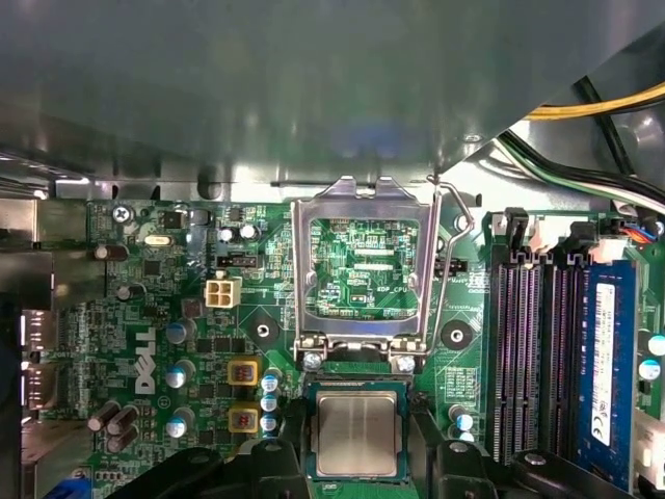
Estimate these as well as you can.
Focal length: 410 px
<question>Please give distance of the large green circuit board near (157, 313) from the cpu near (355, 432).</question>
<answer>About 8.9 cm apart.</answer>
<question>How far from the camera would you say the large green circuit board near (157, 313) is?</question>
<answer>Around 16.0 cm.</answer>
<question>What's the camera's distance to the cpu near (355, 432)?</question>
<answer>Somewhere near 15.3 cm.</answer>
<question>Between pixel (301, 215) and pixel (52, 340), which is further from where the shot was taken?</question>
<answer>The more distant is pixel (52, 340).</answer>
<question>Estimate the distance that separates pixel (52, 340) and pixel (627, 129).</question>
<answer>About 24.4 cm, straight-line.</answer>
